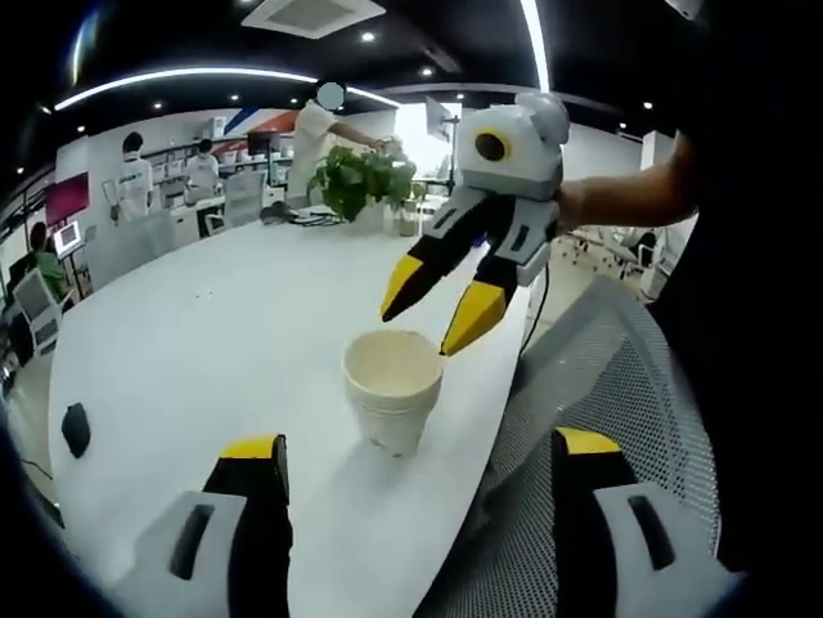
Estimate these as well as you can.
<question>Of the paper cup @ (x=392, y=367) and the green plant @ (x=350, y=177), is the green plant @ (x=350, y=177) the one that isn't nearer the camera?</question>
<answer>yes</answer>
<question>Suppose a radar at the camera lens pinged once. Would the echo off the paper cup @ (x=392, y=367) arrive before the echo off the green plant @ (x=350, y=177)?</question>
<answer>yes</answer>
